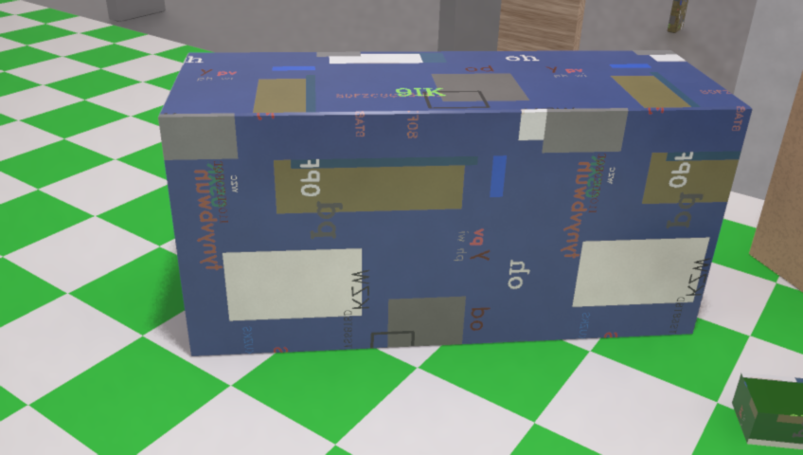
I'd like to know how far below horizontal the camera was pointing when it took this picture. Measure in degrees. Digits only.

29

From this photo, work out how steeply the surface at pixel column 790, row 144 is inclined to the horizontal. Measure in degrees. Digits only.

90

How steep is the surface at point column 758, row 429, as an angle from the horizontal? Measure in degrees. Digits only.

90

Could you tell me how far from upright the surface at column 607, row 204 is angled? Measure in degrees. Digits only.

0

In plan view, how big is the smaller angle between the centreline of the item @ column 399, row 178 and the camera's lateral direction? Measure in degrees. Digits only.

6

